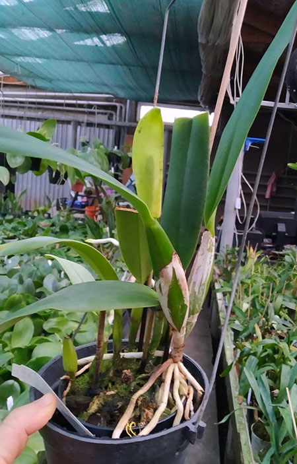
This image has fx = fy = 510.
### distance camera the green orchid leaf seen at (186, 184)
517mm

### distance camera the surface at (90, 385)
552mm

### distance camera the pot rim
455mm

